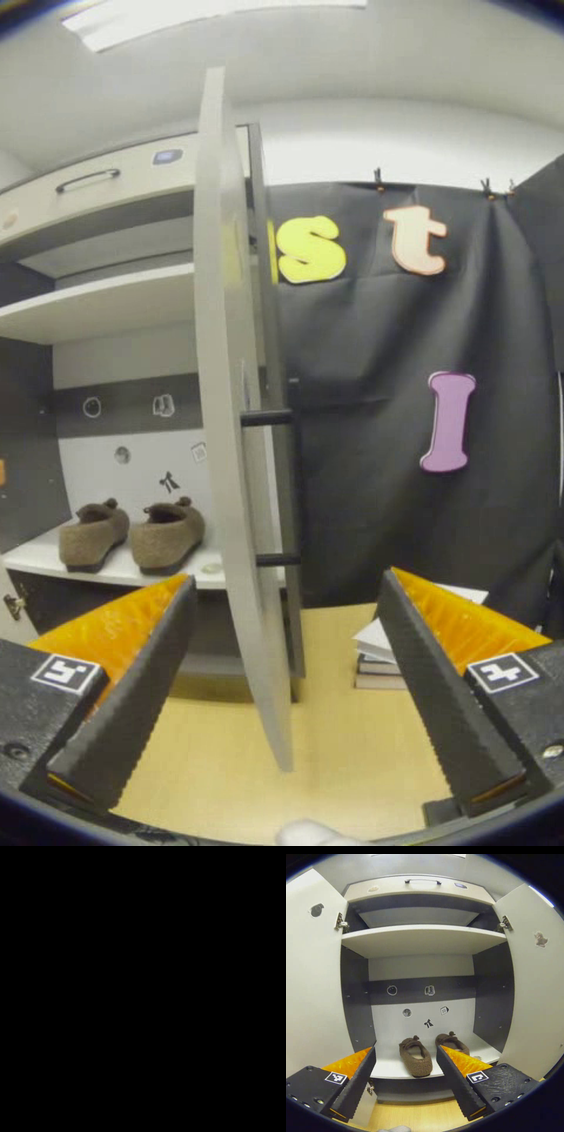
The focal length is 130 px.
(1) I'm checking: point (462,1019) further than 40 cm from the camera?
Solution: Yes.
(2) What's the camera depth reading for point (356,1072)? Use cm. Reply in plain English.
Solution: It's roughly 7.3 cm from the lens.
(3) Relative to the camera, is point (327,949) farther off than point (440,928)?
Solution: No.
